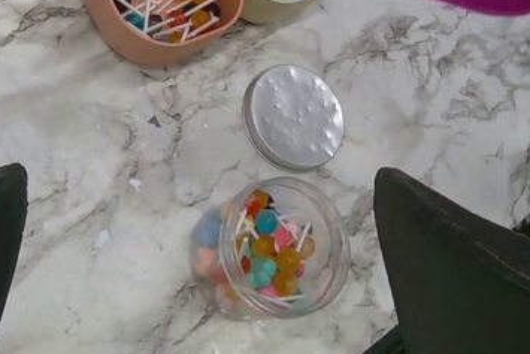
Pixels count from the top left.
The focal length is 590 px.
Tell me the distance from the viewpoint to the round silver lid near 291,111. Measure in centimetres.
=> 44.3
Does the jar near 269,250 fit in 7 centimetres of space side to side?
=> no
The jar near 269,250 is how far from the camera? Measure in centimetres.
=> 36.3
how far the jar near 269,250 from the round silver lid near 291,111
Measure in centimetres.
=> 11.9
